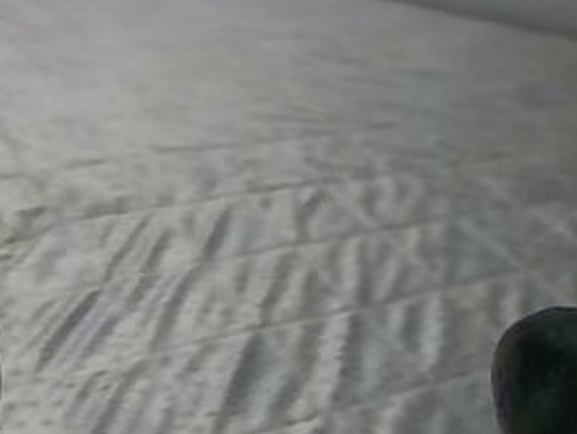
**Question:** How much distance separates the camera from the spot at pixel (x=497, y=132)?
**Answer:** 98.2 centimeters

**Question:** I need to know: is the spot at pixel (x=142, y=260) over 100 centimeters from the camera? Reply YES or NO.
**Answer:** NO

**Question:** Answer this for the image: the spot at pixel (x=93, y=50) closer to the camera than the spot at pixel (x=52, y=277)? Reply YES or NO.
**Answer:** NO

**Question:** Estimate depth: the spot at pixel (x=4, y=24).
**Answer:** 104.2 centimeters

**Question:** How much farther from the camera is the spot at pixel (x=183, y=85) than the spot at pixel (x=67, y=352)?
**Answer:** 40.3 centimeters

